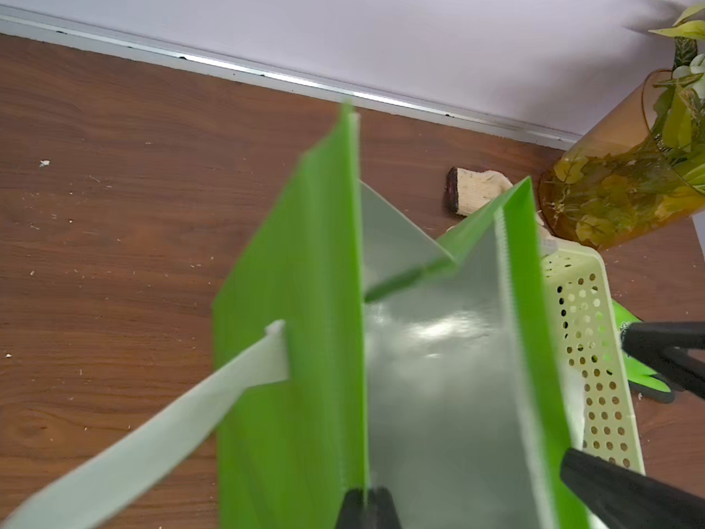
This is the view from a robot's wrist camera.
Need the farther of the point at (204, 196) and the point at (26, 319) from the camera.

point at (204, 196)

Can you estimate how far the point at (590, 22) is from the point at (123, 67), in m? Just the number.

0.549

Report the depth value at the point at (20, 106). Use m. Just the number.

0.387

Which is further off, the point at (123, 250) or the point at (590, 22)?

point at (590, 22)

